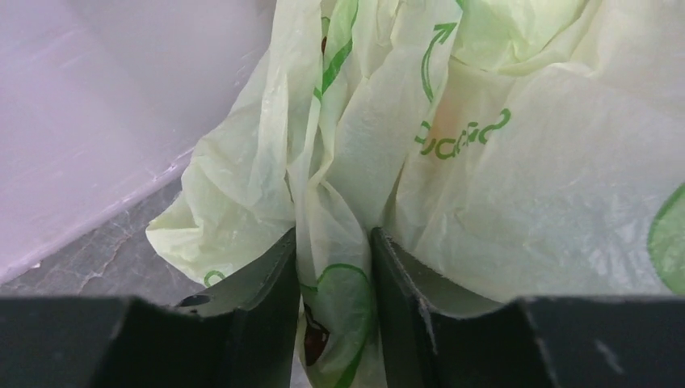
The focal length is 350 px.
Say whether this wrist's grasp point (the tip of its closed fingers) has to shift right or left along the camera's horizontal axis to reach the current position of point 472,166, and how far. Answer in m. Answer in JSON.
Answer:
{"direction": "right", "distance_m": 0.064}

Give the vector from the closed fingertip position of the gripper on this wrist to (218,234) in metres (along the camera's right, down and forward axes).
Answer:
(-0.054, 0.001, 0.008)

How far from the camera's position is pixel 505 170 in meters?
0.164

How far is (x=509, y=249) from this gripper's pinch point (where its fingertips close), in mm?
78

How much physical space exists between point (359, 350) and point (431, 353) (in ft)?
0.208

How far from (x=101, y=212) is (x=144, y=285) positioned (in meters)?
0.053

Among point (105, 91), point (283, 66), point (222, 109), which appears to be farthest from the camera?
point (222, 109)

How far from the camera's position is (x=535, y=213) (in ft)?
0.520

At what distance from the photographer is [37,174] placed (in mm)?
161

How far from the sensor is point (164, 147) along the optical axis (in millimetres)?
196

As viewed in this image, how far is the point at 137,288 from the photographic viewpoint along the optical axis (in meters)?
0.193

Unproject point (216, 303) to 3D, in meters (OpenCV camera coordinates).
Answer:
(-0.025, 0.022, 0.071)

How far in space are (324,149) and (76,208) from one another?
15.7 cm

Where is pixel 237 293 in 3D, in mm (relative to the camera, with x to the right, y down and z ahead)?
(-24, 22, 79)

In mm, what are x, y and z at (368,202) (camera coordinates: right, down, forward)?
(11, 3, 135)

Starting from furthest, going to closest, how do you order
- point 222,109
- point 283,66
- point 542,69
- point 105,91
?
point 222,109
point 542,69
point 105,91
point 283,66

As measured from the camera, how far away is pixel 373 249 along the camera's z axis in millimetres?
127

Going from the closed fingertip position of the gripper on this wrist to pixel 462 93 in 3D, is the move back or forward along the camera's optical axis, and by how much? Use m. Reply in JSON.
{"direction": "forward", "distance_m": 0.026}

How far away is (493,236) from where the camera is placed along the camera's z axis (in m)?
0.158

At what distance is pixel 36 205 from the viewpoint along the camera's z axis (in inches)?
6.88

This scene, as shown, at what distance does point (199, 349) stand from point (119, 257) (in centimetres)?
18.4

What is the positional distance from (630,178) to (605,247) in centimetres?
3.5

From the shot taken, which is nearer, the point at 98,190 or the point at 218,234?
the point at 218,234

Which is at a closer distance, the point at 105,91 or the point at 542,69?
the point at 105,91

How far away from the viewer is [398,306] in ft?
0.283

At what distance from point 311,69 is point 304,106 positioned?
14mm
